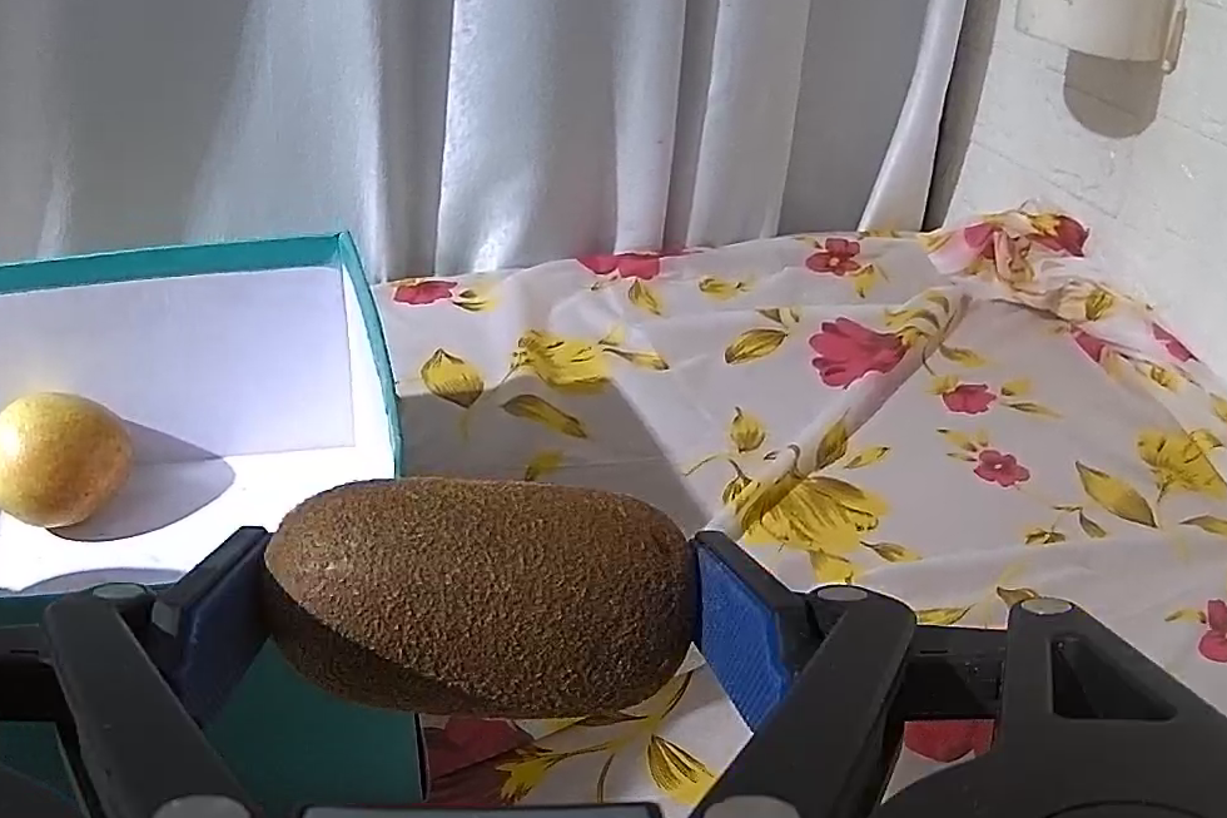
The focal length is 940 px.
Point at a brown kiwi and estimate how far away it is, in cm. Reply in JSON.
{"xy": [426, 590], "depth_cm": 11.9}
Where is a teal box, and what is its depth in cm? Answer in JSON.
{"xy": [238, 358], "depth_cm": 40.8}
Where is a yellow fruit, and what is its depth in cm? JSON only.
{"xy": [50, 455], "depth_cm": 35.9}
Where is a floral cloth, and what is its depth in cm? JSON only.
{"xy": [948, 421], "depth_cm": 45.1}
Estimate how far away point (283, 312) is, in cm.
40.2
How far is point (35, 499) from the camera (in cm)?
35.7
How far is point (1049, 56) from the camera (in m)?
0.538
